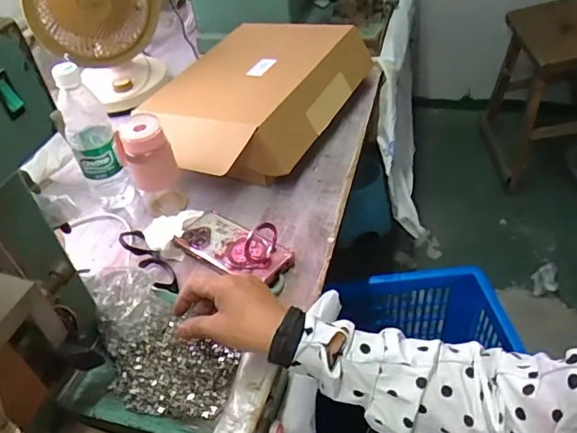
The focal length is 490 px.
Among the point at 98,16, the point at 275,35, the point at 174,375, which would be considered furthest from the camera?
the point at 275,35

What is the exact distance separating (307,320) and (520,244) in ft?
5.24

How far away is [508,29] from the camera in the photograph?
192.1cm

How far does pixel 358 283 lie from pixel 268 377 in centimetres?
62.9

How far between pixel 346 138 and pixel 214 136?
0.26 m

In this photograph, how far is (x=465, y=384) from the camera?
402 mm

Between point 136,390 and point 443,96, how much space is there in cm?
214.6

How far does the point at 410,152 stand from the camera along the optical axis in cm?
152.6

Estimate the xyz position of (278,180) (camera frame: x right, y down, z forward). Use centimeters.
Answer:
(-1.7, -5.7, 78.1)

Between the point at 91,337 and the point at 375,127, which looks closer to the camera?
the point at 91,337

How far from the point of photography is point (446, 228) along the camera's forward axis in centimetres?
175.4

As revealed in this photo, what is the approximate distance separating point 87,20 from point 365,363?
0.83 m

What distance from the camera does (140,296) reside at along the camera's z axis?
0.52 metres

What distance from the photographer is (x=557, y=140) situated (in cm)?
171.8

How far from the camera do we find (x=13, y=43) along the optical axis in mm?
312

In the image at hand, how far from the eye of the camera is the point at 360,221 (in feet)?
5.49

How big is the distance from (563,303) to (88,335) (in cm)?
135.8

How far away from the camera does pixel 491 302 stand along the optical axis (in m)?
1.06

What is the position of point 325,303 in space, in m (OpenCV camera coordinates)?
(0.046, 0.107, 0.609)

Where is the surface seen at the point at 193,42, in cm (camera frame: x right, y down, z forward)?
(-23.7, -43.5, 122.6)

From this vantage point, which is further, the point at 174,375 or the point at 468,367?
the point at 174,375

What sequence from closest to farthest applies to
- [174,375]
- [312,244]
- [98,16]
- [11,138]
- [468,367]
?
[11,138] < [468,367] < [174,375] < [312,244] < [98,16]

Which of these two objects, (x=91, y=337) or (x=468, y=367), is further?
(x=91, y=337)
